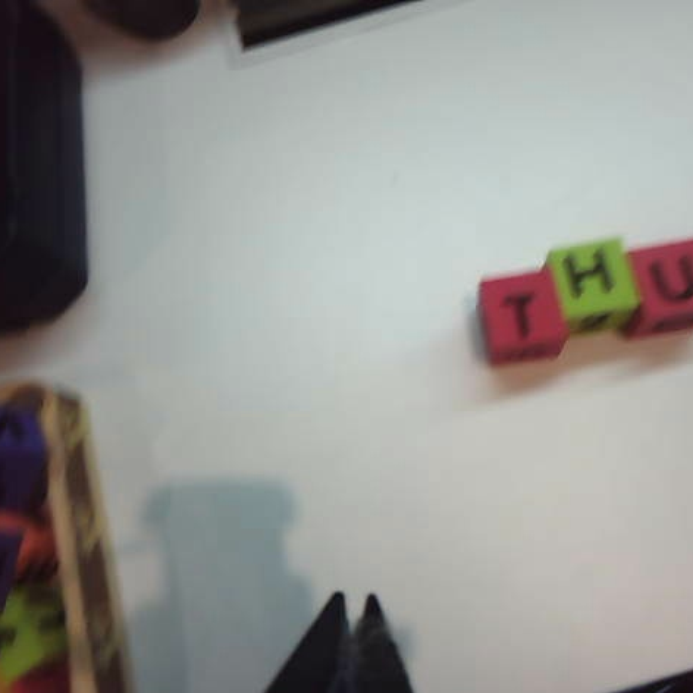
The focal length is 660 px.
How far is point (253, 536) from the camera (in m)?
0.457
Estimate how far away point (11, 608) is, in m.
0.403
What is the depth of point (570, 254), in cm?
44.7
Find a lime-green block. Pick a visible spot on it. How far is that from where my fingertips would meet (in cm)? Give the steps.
Where the fingertips would meet: at (352, 621), depth ≈ 9.5 cm
Lime-green block: at (592, 272), depth ≈ 44.2 cm
Ahead = object depth − fingertip depth = 44.2 − 9.5 = 34.7 cm
Right of the fingertips ≈ 12.5 cm
Down from the fingertips ≈ -9.2 cm
Straight-line distance = √(ahead² + right² + down²) = √(34.7² + 12.5² + (-9.2)²) = 38.0 cm
